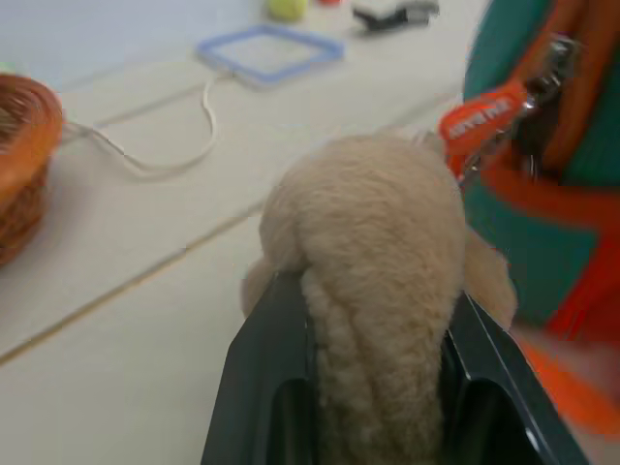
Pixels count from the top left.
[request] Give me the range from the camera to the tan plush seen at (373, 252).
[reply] approximately 0.065 metres
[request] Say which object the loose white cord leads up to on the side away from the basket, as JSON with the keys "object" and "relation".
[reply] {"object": "blue rectangular frame", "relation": "next to"}
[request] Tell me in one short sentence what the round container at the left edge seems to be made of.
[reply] It seems to be made of a woven material such as wicker.
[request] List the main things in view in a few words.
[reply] Plush toy, gripper, basket, bag, blue frame, white cord, black clip
